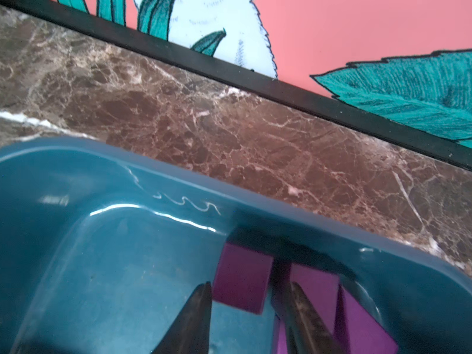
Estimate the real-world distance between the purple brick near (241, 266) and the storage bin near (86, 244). about 0.10 m
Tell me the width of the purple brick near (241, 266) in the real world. about 0.03 m
